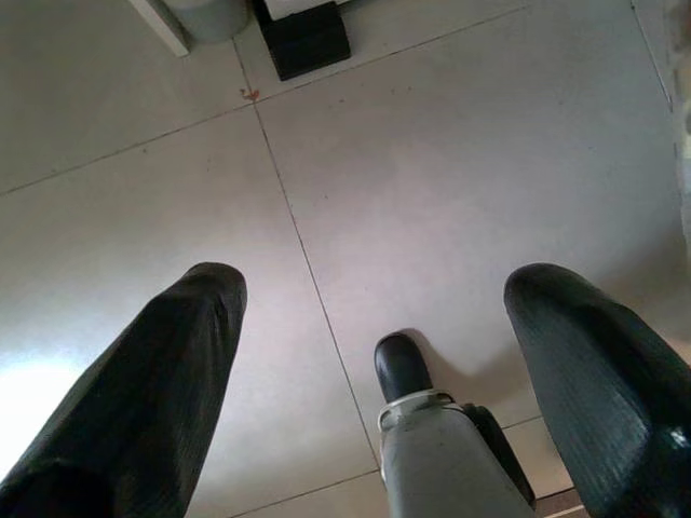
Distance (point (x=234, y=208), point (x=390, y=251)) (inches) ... 9.4
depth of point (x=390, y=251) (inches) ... 25.4
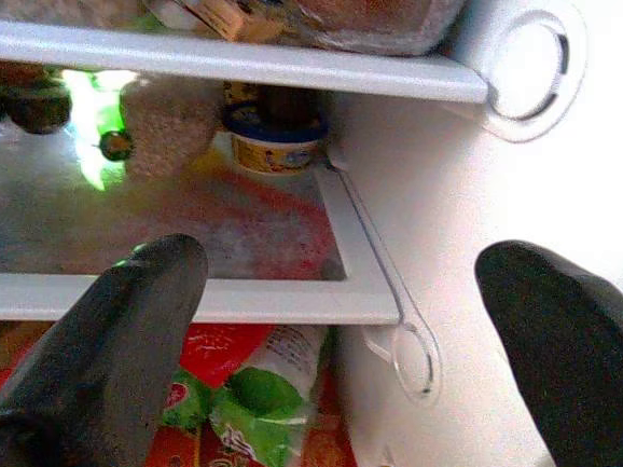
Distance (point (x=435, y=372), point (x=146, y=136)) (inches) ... 12.5
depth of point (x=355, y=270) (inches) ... 12.9
